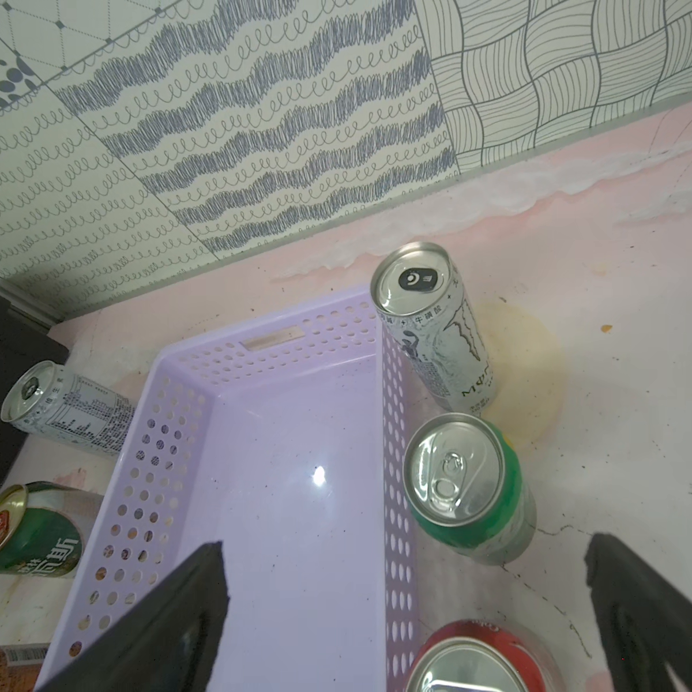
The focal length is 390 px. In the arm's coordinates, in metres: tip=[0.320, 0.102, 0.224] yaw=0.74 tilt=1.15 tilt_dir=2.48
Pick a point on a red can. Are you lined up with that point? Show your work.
Red can: pixel (479, 658)
Where the gripper would land if it went straight down: (517, 620)
Gap right in the image ~ -0.005 m
Gap up in the image ~ -0.019 m
Image right, in the arm's axes = (cos(yaw), sin(yaw)) = (cos(0.74), sin(0.74)) = (0.738, 0.674)
Image up, in the arm's axes = (-sin(yaw), cos(yaw)) = (-0.674, 0.738)
Move = gap right * image right + gap up * image up = -0.005 * (0.738, 0.674) + (-0.019) * (-0.674, 0.738) = (0.009, -0.017) m
Target = tip + move = (0.320, 0.102) + (0.009, -0.017) = (0.329, 0.085) m
Length of the move = sqrt(0.009**2 + (-0.017)**2) = 0.019 m
Lined up (within 0.02 m)? 0.019 < 0.02, so yes
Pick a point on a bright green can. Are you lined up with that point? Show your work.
Bright green can: pixel (467, 485)
Where the gripper would land if it went straight down: (517, 620)
Gap right in the image ~ -0.002 m
Gap up in the image ~ 0.047 m
Image right, in the arm's axes = (cos(yaw), sin(yaw)) = (cos(0.74), sin(0.74)) = (0.738, 0.674)
Image up, in the arm's axes = (-sin(yaw), cos(yaw)) = (-0.674, 0.738)
Move = gap right * image right + gap up * image up = -0.002 * (0.738, 0.674) + 0.047 * (-0.674, 0.738) = (-0.033, 0.033) m
Target = tip + move = (0.320, 0.102) + (-0.033, 0.033) = (0.287, 0.135) m
Length of the move = sqrt((-0.033)**2 + 0.033**2) = 0.047 m
Lined up (within 0.02 m)? 0.047 >= 0.02, so no
